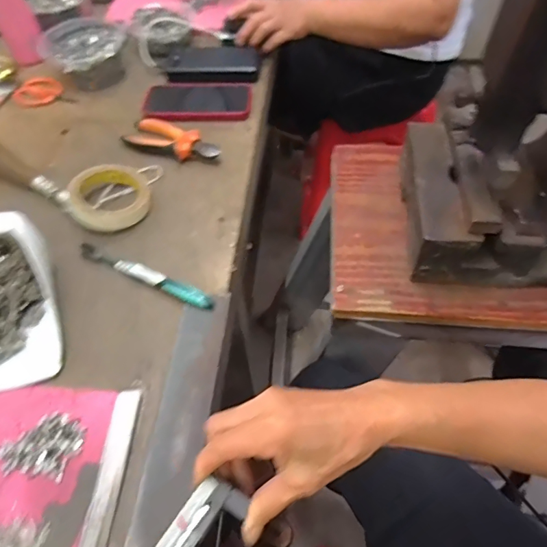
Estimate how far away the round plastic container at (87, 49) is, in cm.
77.4
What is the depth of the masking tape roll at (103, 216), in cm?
57.4
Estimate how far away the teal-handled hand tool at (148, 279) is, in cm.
51.3
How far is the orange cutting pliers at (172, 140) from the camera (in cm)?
64.6
